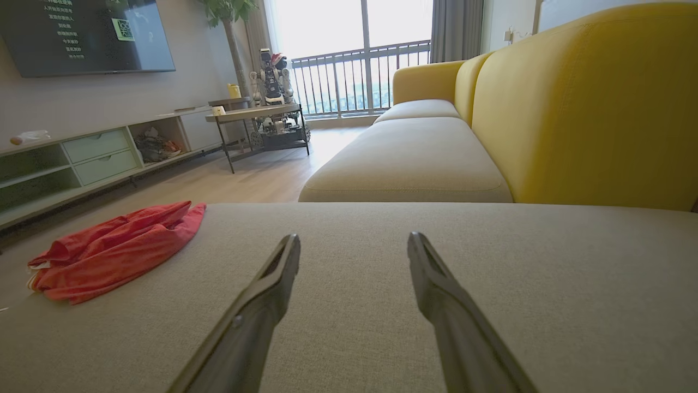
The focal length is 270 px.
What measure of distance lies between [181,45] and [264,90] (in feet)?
3.10

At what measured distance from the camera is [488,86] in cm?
110.6

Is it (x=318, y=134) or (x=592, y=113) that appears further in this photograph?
(x=318, y=134)

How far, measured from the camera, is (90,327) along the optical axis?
29.6cm

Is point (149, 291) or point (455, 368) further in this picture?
point (149, 291)

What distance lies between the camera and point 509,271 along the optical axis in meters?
0.29

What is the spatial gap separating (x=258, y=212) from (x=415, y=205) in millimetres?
299

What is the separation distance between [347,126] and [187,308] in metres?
4.00

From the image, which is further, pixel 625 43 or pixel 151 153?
pixel 151 153

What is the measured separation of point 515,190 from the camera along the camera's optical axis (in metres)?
0.66

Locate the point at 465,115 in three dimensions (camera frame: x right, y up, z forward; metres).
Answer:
(0.708, 0.633, 1.638)

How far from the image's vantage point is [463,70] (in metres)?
1.98

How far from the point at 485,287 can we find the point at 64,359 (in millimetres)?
445

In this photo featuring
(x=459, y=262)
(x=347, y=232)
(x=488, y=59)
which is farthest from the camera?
(x=488, y=59)

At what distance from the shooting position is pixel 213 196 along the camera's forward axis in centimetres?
183.2

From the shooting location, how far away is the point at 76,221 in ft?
5.52

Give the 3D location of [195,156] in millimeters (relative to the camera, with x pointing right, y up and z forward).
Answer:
(-1781, 713, 3072)

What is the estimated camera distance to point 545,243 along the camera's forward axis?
33.2cm

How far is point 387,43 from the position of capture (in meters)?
3.59

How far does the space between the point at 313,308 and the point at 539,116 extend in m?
0.60

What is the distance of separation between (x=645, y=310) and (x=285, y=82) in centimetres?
331.9

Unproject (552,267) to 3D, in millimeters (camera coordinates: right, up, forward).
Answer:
(222, -53, 291)

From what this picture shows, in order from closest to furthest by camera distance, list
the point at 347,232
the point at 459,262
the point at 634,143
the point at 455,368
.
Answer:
the point at 455,368 < the point at 459,262 < the point at 347,232 < the point at 634,143
